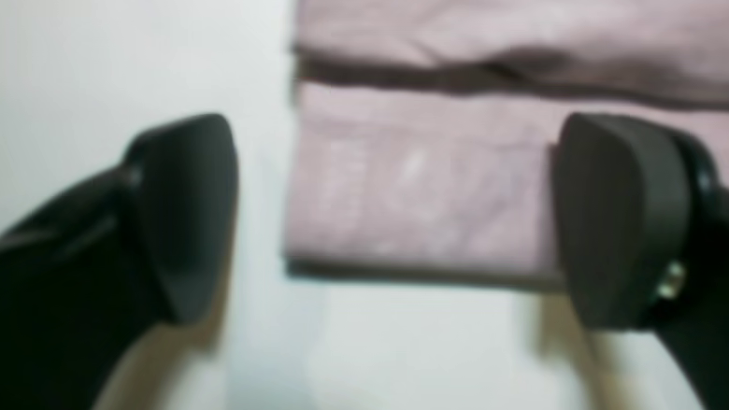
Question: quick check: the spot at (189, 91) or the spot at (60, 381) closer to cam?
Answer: the spot at (60, 381)

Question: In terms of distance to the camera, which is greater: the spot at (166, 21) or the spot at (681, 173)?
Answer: the spot at (166, 21)

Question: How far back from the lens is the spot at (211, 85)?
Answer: 4.9 in

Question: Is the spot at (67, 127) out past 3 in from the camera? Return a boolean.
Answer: true

